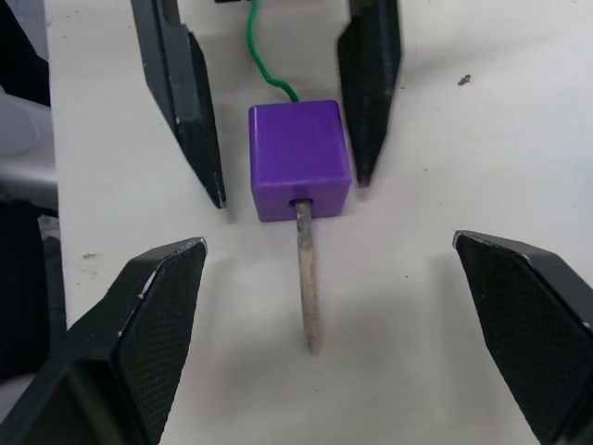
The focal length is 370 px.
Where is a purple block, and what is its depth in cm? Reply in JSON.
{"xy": [299, 157], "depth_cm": 10.5}
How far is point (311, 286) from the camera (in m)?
0.114
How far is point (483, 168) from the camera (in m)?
0.131
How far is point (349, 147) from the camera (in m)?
0.126
